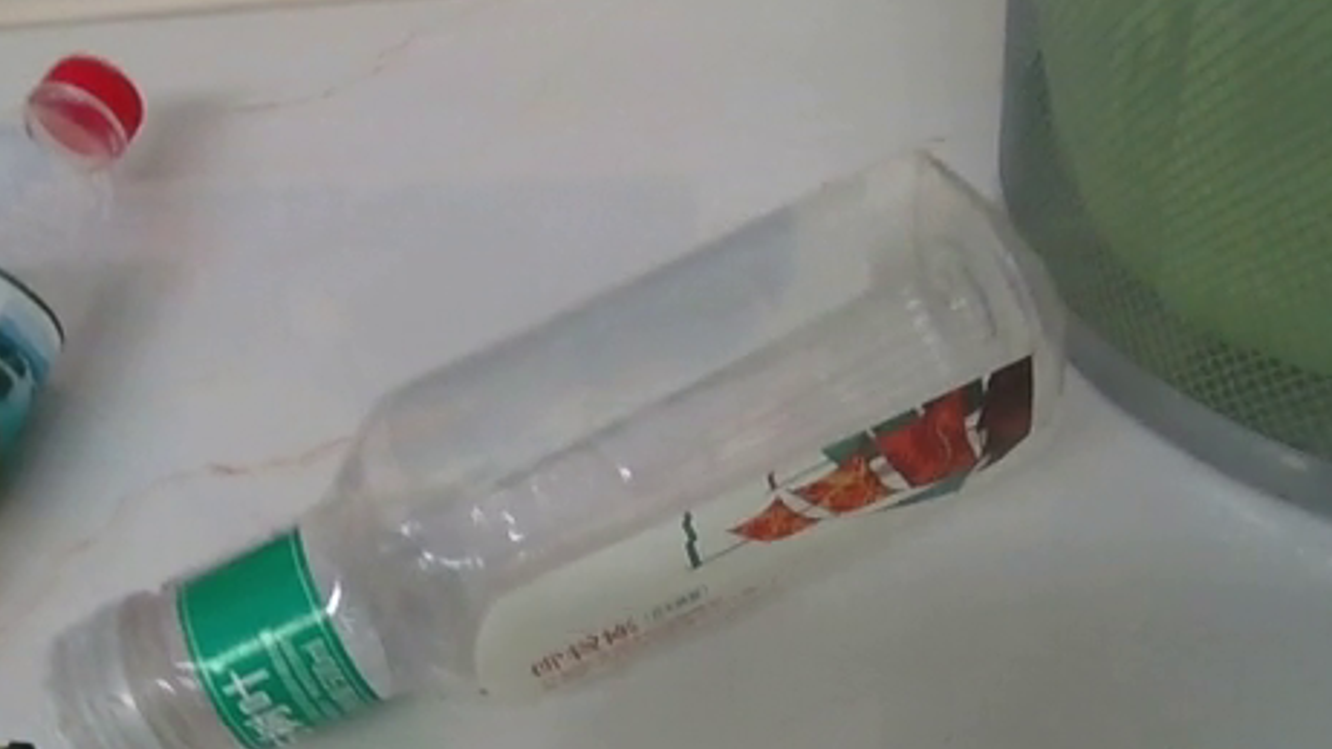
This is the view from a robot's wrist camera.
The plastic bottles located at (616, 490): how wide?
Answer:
2.6in.
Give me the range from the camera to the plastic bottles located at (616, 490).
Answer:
8.0in.
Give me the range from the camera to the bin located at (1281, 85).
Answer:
7.2in.
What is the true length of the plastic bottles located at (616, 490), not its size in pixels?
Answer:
8.0in.
